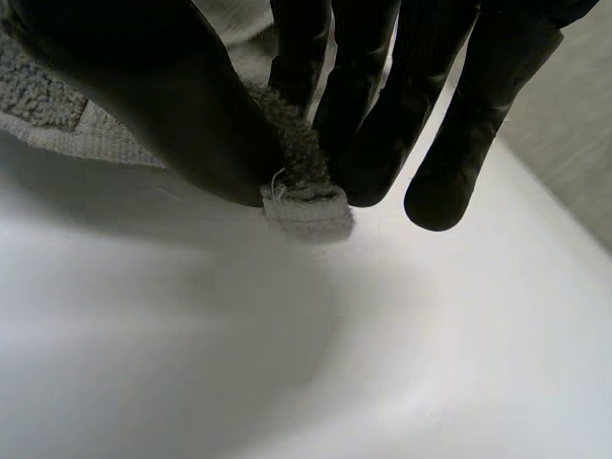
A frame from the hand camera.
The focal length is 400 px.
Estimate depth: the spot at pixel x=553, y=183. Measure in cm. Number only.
59.6

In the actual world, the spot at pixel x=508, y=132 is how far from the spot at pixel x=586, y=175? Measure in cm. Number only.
13.5

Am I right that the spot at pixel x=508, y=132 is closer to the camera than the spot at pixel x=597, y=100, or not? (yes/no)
No.

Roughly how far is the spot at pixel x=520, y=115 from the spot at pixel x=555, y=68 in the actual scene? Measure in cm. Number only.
7.9

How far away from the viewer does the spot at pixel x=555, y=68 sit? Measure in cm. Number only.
59.6

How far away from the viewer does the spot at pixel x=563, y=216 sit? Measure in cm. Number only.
54.0

